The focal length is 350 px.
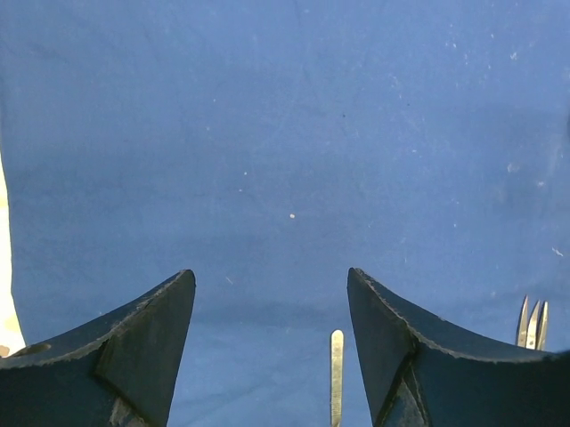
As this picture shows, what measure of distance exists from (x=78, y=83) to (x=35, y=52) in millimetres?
28

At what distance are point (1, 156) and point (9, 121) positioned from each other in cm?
2.3

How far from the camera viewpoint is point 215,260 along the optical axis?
0.848 ft

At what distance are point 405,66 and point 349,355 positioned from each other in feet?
0.812

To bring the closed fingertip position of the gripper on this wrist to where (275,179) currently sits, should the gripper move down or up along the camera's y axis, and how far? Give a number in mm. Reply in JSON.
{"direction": "up", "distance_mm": 52}

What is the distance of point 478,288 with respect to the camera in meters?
0.325

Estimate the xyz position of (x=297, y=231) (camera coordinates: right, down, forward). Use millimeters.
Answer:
(6, 12, 272)

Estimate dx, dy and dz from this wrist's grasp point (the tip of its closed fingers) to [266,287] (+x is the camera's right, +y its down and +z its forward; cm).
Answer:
(-1.1, 3.2, 12.4)

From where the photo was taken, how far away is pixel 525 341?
1.168 ft

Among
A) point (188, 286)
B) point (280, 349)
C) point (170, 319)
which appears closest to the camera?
point (170, 319)

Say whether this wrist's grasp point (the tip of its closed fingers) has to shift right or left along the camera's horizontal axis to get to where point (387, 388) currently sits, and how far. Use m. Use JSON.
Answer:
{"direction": "right", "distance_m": 0.035}

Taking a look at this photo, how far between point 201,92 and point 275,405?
0.258 m

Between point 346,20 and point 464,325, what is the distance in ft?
0.945

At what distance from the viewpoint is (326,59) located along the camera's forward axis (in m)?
0.260

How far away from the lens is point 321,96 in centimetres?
26.3

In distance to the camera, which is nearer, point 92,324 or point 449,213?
point 92,324

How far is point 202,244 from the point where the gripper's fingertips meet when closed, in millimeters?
121

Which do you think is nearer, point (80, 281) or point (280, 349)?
point (80, 281)

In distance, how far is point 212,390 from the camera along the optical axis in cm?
27.8

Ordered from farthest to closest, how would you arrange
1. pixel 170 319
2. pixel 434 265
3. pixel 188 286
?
pixel 434 265
pixel 188 286
pixel 170 319

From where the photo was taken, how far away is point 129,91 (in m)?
0.229

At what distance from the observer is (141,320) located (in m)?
0.093

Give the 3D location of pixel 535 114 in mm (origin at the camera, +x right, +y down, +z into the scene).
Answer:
(225, -94, 316)

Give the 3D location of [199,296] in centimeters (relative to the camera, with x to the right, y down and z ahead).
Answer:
(-6.9, 6.0, 26.0)

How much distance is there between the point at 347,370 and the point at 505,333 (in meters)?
0.172

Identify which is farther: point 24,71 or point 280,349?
point 280,349

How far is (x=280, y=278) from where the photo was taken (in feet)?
0.899
